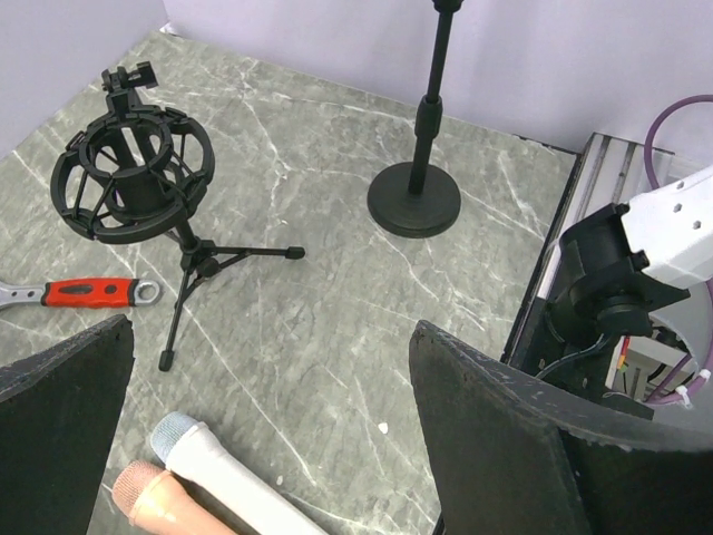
<question>How far away from the fingertips is the white microphone seen at <185, 445> (m)? Just the number.</question>
<answer>0.302</answer>
